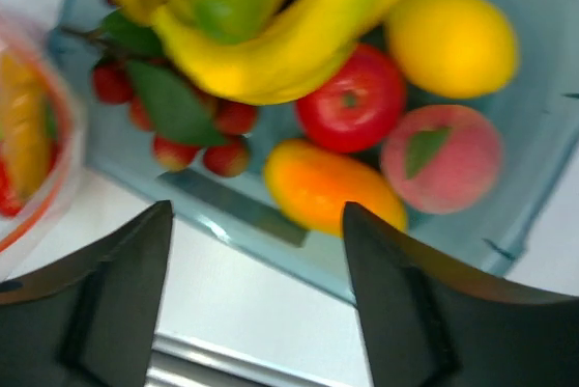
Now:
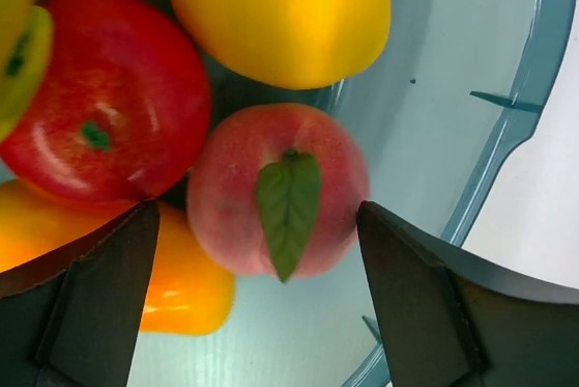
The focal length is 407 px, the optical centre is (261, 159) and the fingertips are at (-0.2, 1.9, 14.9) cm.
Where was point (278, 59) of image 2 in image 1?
[444, 78]
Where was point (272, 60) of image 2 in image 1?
[441, 79]
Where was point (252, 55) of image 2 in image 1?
[430, 76]
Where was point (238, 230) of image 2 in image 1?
[399, 158]
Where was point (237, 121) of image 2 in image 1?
[419, 110]
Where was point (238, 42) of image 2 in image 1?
[424, 68]
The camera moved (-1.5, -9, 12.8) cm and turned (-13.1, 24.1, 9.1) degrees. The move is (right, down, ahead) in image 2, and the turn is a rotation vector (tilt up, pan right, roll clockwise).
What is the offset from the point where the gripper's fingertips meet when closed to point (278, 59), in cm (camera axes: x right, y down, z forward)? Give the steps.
Same point in image 1: (444, 78)
Lens distortion: small
With the camera's turn undone = (444, 78) rotated by (13.1, -24.1, -9.1) degrees = (246, -29)
Shift in y = -29 - 59 = -88 px
Pixels from centre = -29 - 159 = -188 px
Depth = (focal length * move down - pixels from centre * move ahead) / shift = (407 * (-9) - (-188) * 12.8) / (-88) = (-3663 - (-2406.4)) / (-88) = -1256.6 / (-88) = 14.3 cm
Right of the camera = (x - centre x) * depth / focal length = (278 - 261) * 14.3 / 407 = 0.6 cm
Down from the camera = (y - centre y) * depth / focal length = (59 - 159) * 14.3 / 407 = -3.5 cm
Offset = (right, down, depth) - fingertips = (0.6, -3.5, 14.3) - (-0.2, 1.9, 14.9) = (0.8, -5.4, -0.6) cm
Would the fingertips close on that exact spot? no
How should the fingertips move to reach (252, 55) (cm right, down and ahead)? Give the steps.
Same point in image 1: (430, 76)
Lens distortion: small
With the camera's turn undone = (430, 76) rotated by (13.1, -24.1, -9.1) degrees = (233, -31)
Shift in y = -31 - 55 = -86 px
Pixels from centre = -31 - 159 = -190 px
Depth = (focal length * move down - pixels from centre * move ahead) / shift = (407 * (-9) - (-190) * 12.8) / (-86) = (-3663 - (-2432)) / (-86) = -1231 / (-86) = 14.3 cm
Right of the camera = (x - centre x) * depth / focal length = (252 - 261) * 14.3 / 407 = -0.3 cm
Down from the camera = (y - centre y) * depth / focal length = (55 - 159) * 14.3 / 407 = -3.7 cm
Offset = (right, down, depth) - fingertips = (-0.3, -3.7, 14.3) - (-0.2, 1.9, 14.9) = (-0.1, -5.6, -0.6) cm
Would the fingertips close on that exact spot? no
